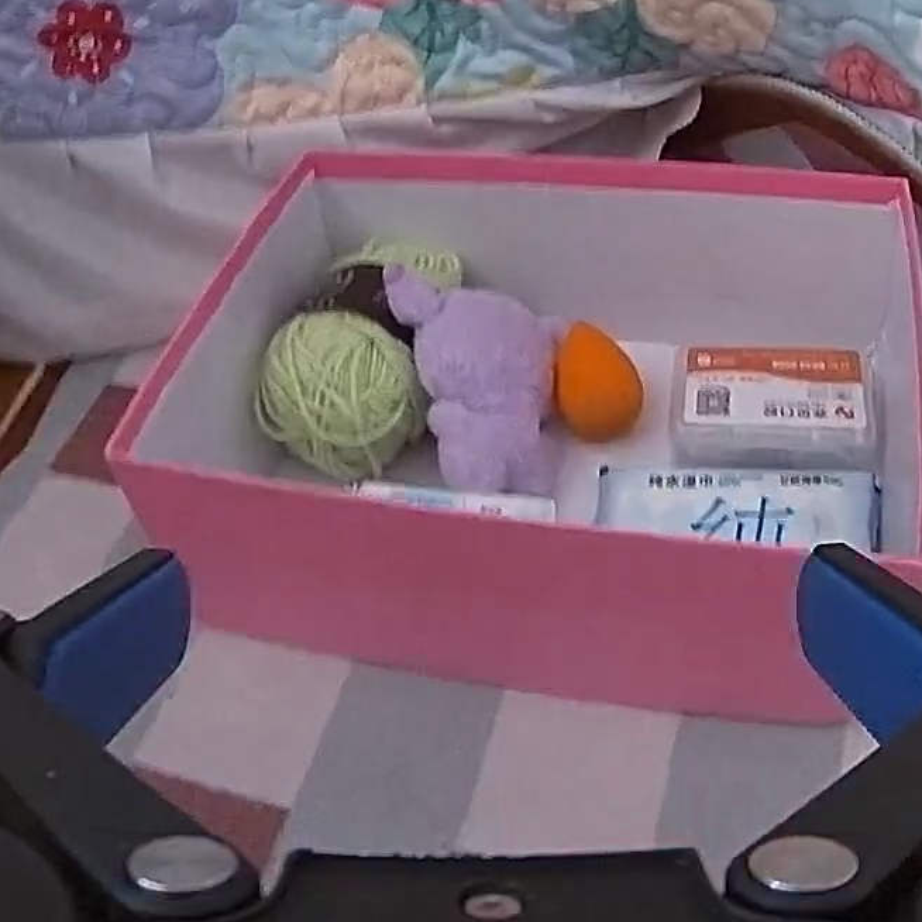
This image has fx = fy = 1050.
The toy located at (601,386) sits 46 centimeters from the camera.
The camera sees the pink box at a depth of 48 centimeters.
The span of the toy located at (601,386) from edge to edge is 4 centimeters.
